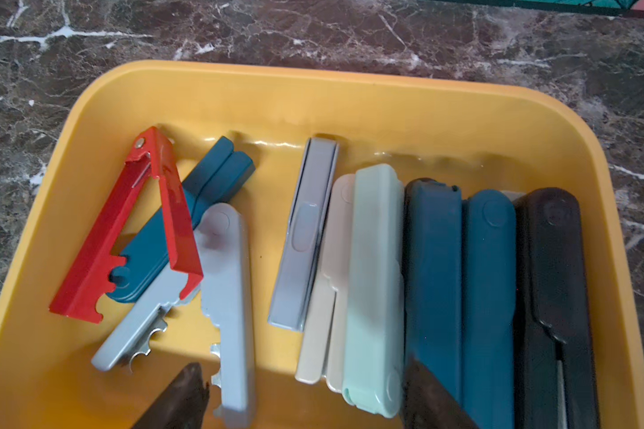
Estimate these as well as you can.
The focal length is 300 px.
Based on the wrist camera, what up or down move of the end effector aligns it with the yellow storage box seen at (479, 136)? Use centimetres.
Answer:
Up: 2.8 centimeters
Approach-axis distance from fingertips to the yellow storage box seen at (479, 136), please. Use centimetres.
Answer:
Around 16.7 centimeters
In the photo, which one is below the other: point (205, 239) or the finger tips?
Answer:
The finger tips
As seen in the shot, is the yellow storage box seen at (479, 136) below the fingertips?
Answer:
No
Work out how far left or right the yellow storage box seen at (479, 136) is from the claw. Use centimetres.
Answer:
Right: 13.6 centimeters
